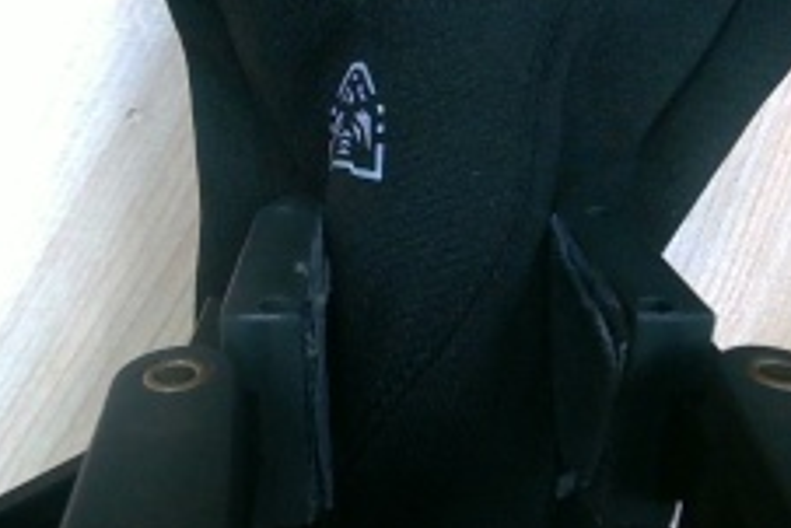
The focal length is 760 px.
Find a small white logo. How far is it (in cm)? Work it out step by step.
Location: (358, 113)
Edge pixels: (357, 64), (357, 173)
Apparent size = 173 - 64 = 109 px
Actual size: about 1.3 cm
Distance = focal length * actual size / apparent size = 760 * 1.3 / 109 = 9.1 cm
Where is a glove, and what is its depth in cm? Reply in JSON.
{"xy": [467, 15], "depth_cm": 9.0}
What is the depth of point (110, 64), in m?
0.151
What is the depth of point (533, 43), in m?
0.091
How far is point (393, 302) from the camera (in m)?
0.095
